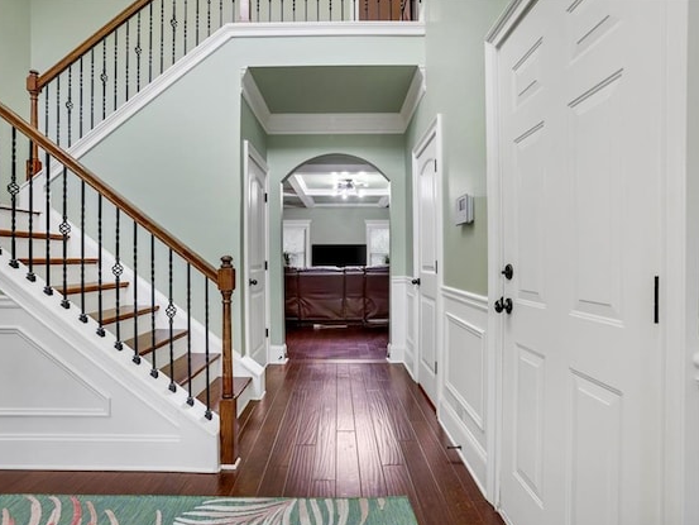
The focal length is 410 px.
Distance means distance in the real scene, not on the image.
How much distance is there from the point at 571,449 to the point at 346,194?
8.82 meters

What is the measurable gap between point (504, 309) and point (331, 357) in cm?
314

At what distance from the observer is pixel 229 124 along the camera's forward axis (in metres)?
3.22

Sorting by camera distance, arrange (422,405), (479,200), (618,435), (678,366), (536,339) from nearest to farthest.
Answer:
(678,366)
(618,435)
(536,339)
(479,200)
(422,405)

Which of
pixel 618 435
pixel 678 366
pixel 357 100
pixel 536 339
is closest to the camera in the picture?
pixel 678 366

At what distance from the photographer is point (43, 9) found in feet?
14.1

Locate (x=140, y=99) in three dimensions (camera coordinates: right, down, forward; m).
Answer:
(-1.63, -1.27, 3.20)

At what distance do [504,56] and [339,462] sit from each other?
2.14 m

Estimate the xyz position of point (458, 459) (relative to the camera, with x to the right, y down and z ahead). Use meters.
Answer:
(0.60, 1.08, 2.26)

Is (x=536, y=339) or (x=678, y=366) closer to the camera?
(x=678, y=366)

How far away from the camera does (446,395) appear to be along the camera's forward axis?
2671 millimetres

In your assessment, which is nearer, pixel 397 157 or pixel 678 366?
pixel 678 366

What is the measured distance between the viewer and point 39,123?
12.7ft

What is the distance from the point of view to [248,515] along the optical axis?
1.77 meters

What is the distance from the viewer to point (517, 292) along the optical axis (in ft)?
5.42

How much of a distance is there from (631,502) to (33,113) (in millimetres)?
4304

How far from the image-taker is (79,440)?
2153 millimetres

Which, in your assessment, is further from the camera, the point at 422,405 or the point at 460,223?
the point at 422,405

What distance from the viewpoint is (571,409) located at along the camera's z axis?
1.28m

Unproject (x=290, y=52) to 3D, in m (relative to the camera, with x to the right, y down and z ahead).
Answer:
(-0.47, -1.67, 3.29)

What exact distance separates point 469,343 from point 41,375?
227 centimetres

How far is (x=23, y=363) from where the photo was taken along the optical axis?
2.13 m

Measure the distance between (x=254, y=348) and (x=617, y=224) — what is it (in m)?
3.10
